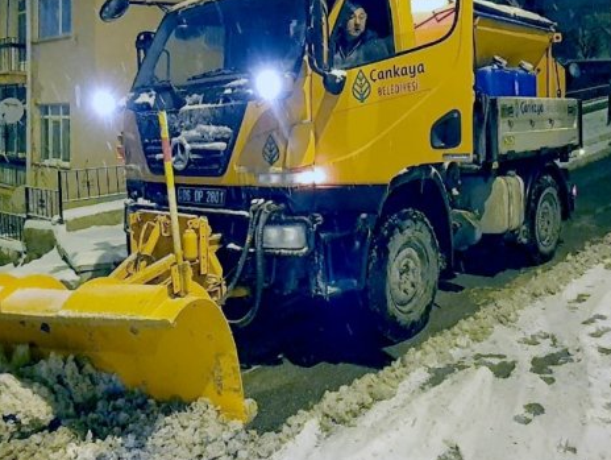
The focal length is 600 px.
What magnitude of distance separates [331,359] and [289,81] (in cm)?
218

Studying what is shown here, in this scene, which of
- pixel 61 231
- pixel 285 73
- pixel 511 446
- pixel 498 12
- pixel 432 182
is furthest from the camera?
pixel 61 231

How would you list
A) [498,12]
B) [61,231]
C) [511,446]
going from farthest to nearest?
[61,231], [498,12], [511,446]

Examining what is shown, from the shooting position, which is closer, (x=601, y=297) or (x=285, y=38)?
(x=285, y=38)

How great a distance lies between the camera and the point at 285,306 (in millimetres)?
5921

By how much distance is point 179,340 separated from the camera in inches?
136

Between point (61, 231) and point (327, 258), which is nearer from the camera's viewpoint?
point (327, 258)

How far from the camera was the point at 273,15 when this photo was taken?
4.65 m

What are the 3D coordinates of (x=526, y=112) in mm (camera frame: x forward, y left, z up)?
(6578, -2397, 1283)

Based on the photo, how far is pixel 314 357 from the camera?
15.8ft

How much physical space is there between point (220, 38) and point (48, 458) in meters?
3.50

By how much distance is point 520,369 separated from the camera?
4.44 meters

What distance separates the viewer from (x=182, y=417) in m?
3.44

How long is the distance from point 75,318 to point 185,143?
5.59ft

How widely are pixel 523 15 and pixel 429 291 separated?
376 centimetres

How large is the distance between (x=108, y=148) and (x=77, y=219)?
465 centimetres

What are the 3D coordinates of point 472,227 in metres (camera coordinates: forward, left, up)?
(6.16, -1.68, 0.03)

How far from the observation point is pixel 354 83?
4.41m

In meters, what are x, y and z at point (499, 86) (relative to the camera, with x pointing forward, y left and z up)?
(6.29, -2.03, 1.51)

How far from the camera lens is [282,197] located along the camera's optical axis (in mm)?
4202

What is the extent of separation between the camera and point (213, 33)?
16.9 ft

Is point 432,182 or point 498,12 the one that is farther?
point 498,12

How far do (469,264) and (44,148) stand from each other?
11.5 metres
